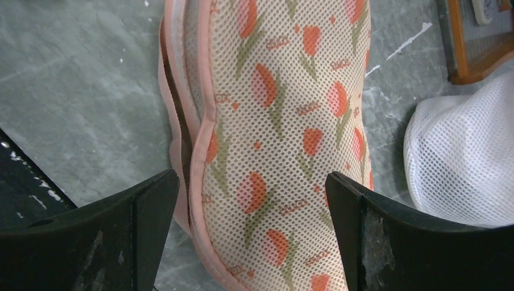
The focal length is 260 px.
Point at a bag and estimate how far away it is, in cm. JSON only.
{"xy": [267, 57], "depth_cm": 18.2}
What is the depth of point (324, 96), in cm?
20.6
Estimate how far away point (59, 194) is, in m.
0.17
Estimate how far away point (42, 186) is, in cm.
16.9
